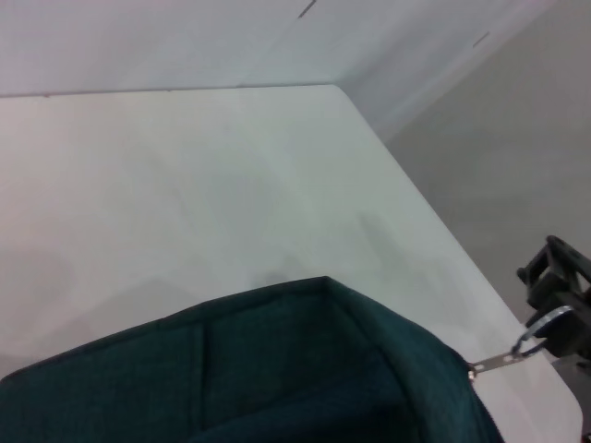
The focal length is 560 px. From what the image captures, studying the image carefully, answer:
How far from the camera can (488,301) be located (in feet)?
2.522

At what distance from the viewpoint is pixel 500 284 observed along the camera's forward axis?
5.383 feet

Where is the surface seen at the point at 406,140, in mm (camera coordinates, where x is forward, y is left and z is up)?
(1585, -329, 235)

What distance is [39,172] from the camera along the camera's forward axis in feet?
1.236

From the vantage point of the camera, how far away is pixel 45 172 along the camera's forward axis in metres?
0.380

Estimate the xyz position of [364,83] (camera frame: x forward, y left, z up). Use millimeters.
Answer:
(904, -120, 226)

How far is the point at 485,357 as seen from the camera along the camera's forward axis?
672mm

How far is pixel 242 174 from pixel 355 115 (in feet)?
1.053

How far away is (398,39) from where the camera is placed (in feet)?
2.640

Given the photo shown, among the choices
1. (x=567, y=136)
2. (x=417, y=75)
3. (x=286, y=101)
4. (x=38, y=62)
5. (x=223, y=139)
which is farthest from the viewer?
(x=567, y=136)

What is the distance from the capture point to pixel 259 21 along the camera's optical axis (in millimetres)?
505

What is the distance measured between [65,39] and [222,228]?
18.5 centimetres

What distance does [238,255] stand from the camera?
0.469 metres

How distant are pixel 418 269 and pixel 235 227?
28.6 centimetres

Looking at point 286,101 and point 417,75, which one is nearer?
point 286,101

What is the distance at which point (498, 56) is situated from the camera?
1419 mm

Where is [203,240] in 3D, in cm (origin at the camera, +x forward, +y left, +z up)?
(44.9, 6.9, -1.3)

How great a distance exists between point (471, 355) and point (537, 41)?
1020 mm

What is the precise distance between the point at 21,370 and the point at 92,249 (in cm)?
9.7

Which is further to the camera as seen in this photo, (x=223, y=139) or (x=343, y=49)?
(x=343, y=49)

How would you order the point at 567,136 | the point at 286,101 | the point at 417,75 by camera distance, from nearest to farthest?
the point at 286,101
the point at 417,75
the point at 567,136

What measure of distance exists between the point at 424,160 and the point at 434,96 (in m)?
0.225
